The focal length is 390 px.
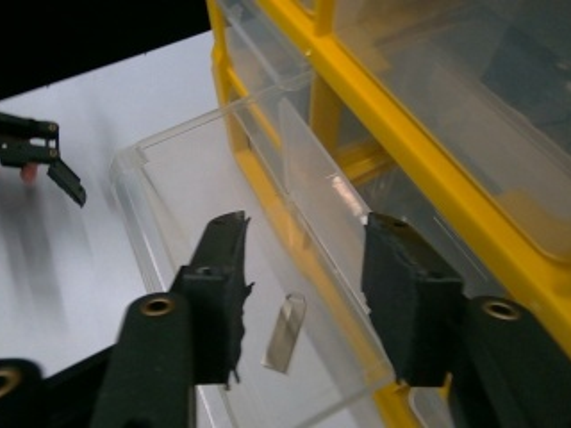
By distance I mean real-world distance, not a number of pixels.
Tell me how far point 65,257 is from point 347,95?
12.19 inches

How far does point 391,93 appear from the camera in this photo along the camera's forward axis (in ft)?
0.462

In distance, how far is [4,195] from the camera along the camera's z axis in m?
0.378

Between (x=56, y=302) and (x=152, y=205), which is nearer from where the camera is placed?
(x=152, y=205)

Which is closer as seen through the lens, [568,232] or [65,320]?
[568,232]

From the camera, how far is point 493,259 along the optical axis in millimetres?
113

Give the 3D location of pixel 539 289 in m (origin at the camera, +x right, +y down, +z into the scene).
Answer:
(0.066, 0.020, 0.103)

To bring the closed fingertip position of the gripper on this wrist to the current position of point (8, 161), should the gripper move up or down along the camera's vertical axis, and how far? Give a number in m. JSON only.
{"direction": "up", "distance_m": 0.048}

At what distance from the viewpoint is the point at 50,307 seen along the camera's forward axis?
1.054ft

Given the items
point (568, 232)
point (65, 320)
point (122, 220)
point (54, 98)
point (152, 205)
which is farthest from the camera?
point (54, 98)

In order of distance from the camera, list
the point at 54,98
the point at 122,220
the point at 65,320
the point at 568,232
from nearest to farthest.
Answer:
the point at 568,232
the point at 65,320
the point at 122,220
the point at 54,98

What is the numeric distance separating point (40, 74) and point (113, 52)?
0.363 ft

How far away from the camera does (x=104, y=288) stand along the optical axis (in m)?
0.330

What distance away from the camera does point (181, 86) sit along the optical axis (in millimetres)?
460

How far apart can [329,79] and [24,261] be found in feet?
1.085

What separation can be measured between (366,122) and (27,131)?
11.09 inches

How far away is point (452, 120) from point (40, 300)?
34.9 cm

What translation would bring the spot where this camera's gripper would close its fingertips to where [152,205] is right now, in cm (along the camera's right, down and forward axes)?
(-5.4, -0.9, 3.2)

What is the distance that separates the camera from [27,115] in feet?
1.433

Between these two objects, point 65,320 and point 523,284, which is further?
point 65,320

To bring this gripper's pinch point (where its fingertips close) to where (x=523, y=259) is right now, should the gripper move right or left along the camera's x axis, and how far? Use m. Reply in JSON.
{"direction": "right", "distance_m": 0.060}

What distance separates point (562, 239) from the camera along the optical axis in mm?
100

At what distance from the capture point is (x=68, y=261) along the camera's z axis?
34.3 centimetres

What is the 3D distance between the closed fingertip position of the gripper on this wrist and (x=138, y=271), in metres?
0.266

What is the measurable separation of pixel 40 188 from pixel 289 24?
0.331 metres

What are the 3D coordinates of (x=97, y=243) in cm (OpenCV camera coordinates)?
(-17.5, 2.7, 35.2)

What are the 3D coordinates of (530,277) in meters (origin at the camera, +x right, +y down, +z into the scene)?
(0.064, 0.017, 0.104)
